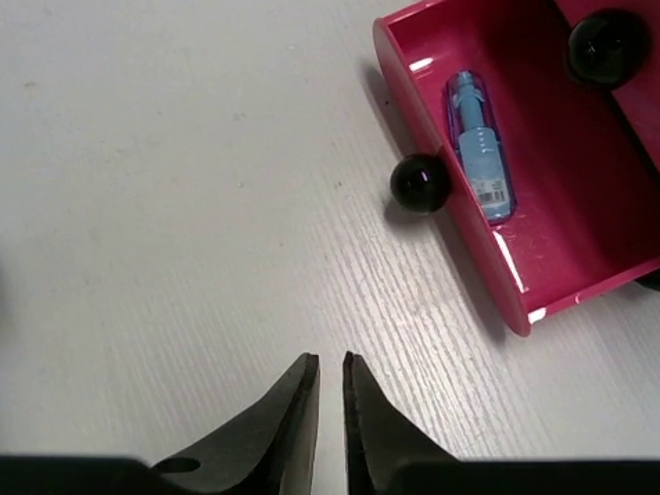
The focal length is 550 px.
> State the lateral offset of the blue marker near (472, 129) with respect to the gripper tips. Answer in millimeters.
Around 66 millimeters to the right.
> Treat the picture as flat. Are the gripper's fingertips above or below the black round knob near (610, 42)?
The gripper's fingertips appear below the black round knob near (610, 42) in the picture.
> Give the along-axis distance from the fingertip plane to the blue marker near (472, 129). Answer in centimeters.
Something like 16.6 centimeters.
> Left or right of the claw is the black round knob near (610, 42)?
Easy: right.
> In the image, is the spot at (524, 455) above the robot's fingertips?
No.
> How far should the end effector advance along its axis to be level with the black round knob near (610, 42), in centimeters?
About 12.5 centimeters along the axis.
